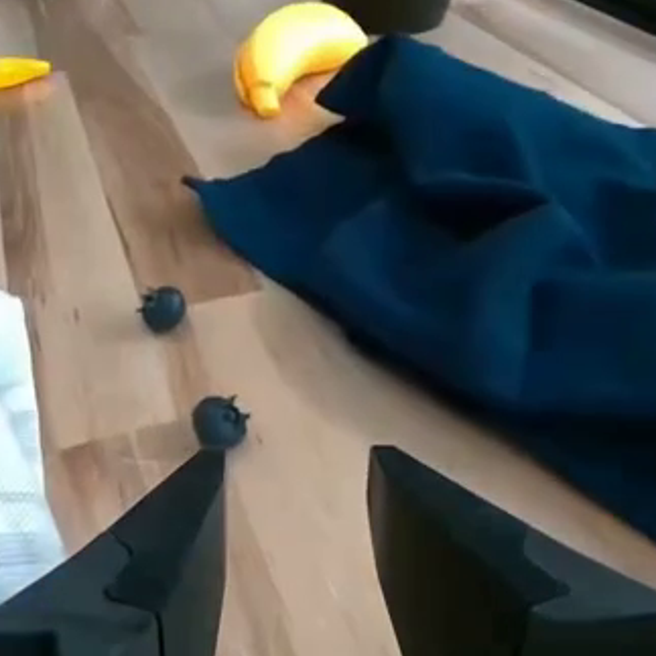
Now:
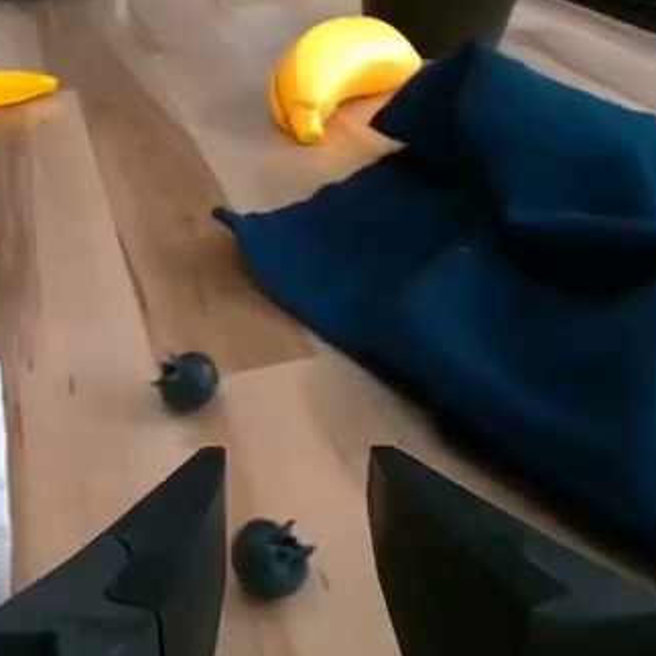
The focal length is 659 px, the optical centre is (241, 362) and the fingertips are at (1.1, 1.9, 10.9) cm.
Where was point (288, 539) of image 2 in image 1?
[232, 407]
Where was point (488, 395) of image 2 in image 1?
[378, 309]
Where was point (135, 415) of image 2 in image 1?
[124, 335]
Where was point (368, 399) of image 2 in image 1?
[299, 318]
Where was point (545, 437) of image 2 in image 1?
[414, 336]
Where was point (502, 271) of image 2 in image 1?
[403, 221]
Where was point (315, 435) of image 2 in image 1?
[258, 346]
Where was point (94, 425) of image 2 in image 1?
[94, 344]
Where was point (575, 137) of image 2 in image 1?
[466, 113]
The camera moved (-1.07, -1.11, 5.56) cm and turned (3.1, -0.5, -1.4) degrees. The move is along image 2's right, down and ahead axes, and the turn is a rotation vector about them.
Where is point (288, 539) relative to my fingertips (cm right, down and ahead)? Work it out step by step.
Same point in image 1: (232, 407)
Lens distortion: small
With the camera's turn undone = (232, 407) rotated by (-3.1, 0.5, 1.4) degrees = (236, 443)
Disparity in y = 443 - 539 = -96 px
Pixels from centre = 443 - 362 = 81 px
Depth = (focal length * move down - pixels from centre * move ahead) / disparity = (659 * (-1.11) - 81 * 5.56) / (-96) = (-731.49 - 450.36) / (-96) = -1181.85 / (-96) = 12.3 cm
Right of the camera = (x - centre x) * depth / focal length = (288 - 241) * 12.3 / 659 = 0.9 cm
Down from the camera = (y - centre y) * depth / focal length = (539 - 362) * 12.3 / 659 = 3.3 cm
Offset = (right, down, depth) - fingertips = (0.9, 3.3, 12.3) - (1.1, 1.9, 10.9) = (-0.2, 1.4, 1.4) cm
Is that point where the fingertips would close? no
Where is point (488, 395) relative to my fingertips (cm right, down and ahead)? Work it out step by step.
Same point in image 1: (378, 309)
Lens distortion: small
With the camera's turn undone = (378, 309) rotated by (-3.1, 0.5, 1.4) degrees = (384, 348)
Disparity in x = 384 - 488 = -104 px
Pixels from centre = 384 - 241 = 143 px
Depth = (focal length * move right - pixels from centre * move ahead) / disparity = (659 * (-1.07) - 143 * 5.56) / (-104) = (-705.13 - 795.08) / (-104) = -1500.21 / (-104) = 14.4 cm
Right of the camera = (x - centre x) * depth / focal length = (488 - 241) * 14.4 / 659 = 5.4 cm
Down from the camera = (y - centre y) * depth / focal length = (395 - 362) * 14.4 / 659 = 0.7 cm
Offset = (right, down, depth) - fingertips = (5.4, 0.7, 14.4) - (1.1, 1.9, 10.9) = (4.3, -1.2, 3.5) cm
Is that point where the fingertips would close? no
